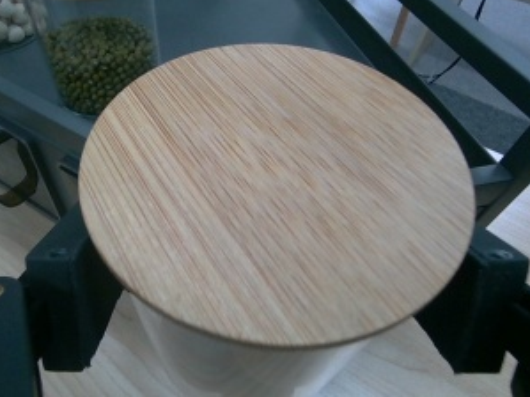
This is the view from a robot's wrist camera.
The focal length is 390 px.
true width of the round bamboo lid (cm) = 6.7
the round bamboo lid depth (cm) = 6.6
